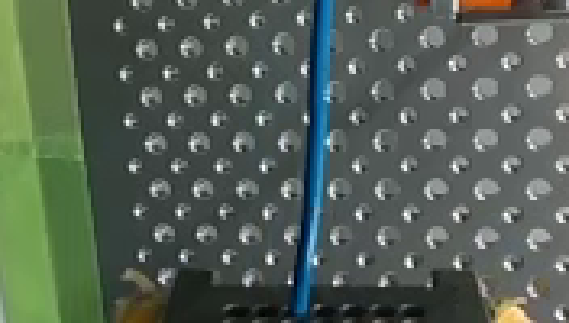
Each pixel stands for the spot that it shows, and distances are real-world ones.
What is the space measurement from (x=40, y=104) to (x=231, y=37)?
0.307 ft

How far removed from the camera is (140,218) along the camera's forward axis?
427 millimetres

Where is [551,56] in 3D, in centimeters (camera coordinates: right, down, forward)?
(10.0, -3.9, 36.5)

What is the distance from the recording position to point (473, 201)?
38.4 cm

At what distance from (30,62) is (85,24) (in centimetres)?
3.2

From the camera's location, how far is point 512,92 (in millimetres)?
372

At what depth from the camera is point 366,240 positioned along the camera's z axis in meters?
0.400

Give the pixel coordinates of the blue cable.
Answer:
(318,114)

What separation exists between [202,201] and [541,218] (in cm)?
14.2

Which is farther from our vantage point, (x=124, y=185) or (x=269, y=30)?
(x=124, y=185)

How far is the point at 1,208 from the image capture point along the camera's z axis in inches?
17.56

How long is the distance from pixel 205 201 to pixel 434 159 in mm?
101

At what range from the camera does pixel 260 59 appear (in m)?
0.398

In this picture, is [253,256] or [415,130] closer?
[415,130]

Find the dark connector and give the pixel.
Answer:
(328, 318)

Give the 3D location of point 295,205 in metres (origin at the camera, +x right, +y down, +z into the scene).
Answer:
(0.005, 0.018, 0.406)

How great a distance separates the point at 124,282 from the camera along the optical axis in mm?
436

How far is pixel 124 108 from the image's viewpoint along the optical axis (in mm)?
419
